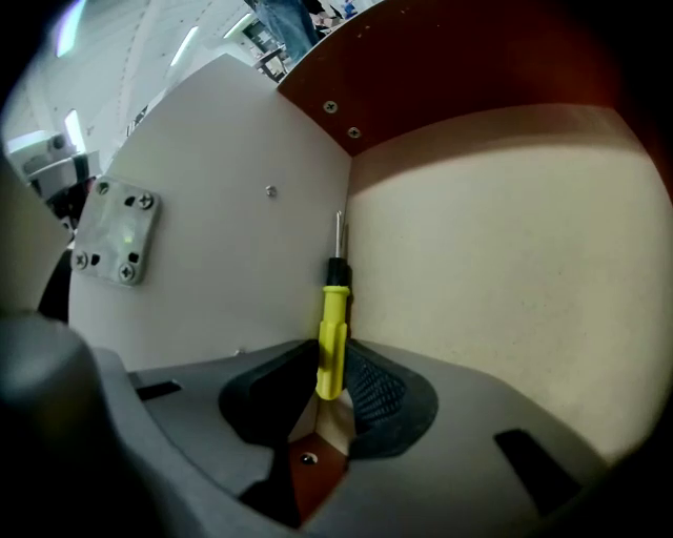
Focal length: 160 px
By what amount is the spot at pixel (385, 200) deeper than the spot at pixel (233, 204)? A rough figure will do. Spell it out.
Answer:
four centimetres
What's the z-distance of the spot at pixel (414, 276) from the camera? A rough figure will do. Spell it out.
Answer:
nine centimetres
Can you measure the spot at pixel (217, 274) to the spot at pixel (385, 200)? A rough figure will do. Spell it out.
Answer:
twelve centimetres
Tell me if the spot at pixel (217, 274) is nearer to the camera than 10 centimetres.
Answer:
yep
